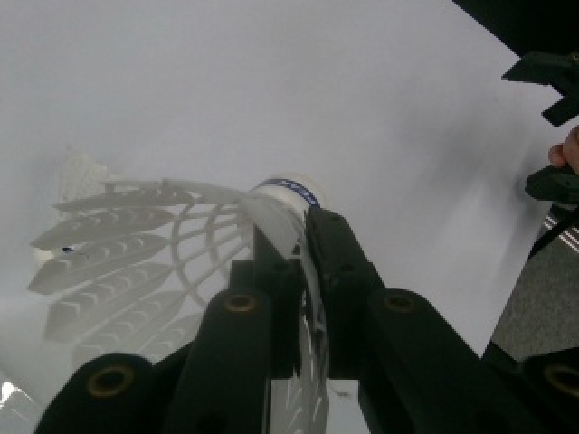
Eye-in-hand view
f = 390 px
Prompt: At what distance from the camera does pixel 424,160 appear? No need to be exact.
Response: 39 cm

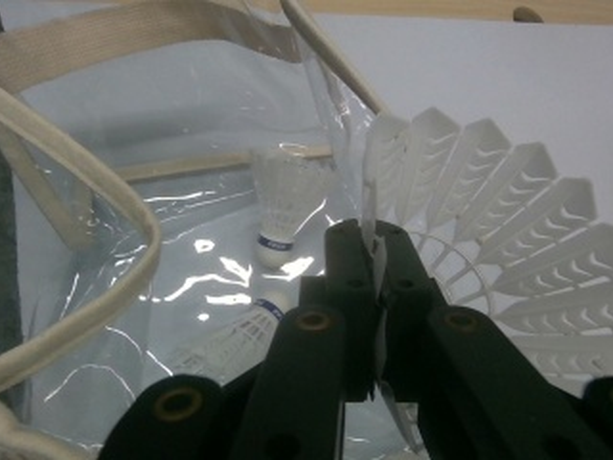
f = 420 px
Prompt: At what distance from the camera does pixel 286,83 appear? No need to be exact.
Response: 36 cm

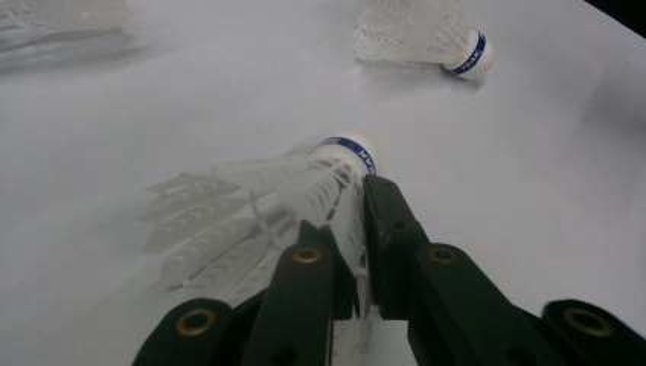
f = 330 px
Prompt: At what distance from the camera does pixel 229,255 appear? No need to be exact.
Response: 9 cm

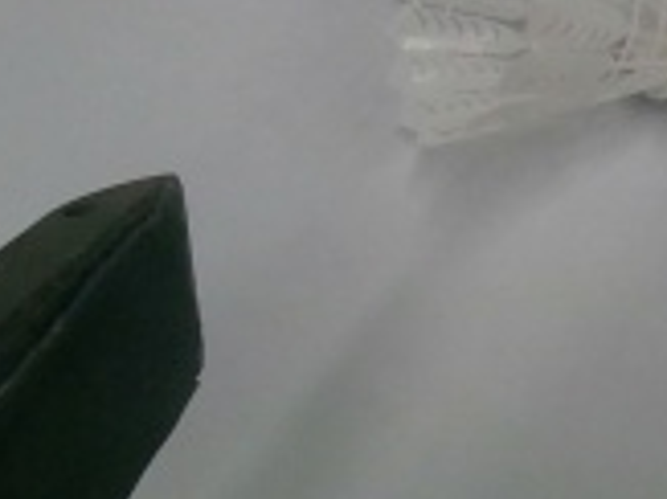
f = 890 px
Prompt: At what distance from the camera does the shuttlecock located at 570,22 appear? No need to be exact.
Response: 16 cm

